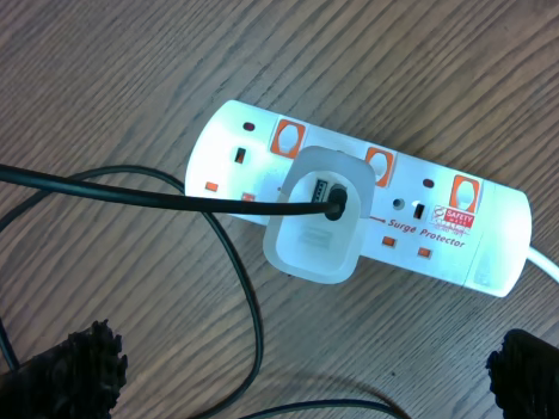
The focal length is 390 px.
Along the camera's viewing axis, the spot at pixel 296,246 is 0.193 m out.
The scene depth at the spot at pixel 289,285 is 0.256 m.
distance from the spot at pixel 118,50 to the spot at pixel 296,246 is roughly 0.169 m
Depth comparison of the spot at pixel 284,358 and the spot at pixel 305,247: the farther is the spot at pixel 284,358.
The real-world distance between the spot at pixel 305,247 and the spot at pixel 284,358 is approximately 0.108 m.
Along the camera's viewing axis, the spot at pixel 134,49 is 0.247 m out.
The depth of the spot at pixel 118,50 is 0.248 m.
In this image, the depth of the spot at pixel 421,364 is roughly 0.255 m.
